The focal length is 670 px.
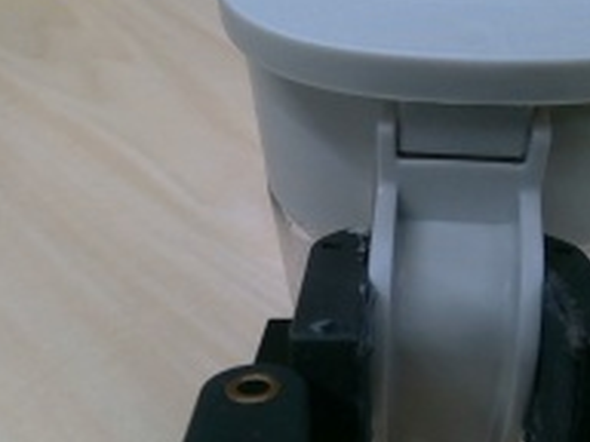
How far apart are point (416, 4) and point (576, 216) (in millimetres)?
40

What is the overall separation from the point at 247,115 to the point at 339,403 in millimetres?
186

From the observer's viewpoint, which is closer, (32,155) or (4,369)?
(4,369)

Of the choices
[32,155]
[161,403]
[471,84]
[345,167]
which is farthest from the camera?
[32,155]

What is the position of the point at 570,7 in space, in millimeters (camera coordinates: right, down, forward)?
(30, -23, 70)

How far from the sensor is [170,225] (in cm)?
21.8

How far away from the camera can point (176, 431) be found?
0.570 ft

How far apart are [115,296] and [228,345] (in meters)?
0.039

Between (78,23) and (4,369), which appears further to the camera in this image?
(78,23)

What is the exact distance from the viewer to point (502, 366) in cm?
8.2

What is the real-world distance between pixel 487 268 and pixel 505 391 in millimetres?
16

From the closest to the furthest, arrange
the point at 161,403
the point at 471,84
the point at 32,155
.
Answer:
the point at 471,84
the point at 161,403
the point at 32,155

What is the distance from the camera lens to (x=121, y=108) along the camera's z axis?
258 mm

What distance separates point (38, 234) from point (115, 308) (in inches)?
1.65

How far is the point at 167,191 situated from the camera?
0.228 meters

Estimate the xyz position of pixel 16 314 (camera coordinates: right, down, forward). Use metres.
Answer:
(-0.079, 0.027, 0.203)

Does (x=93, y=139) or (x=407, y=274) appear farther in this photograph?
(x=93, y=139)

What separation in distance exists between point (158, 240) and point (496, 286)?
5.87 inches

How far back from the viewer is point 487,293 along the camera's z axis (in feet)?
0.267

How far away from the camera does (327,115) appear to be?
87 mm

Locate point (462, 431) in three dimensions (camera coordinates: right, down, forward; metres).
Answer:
(0.022, 0.028, 0.087)

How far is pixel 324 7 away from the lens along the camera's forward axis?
7.5cm

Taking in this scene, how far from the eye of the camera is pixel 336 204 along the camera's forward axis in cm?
10.2
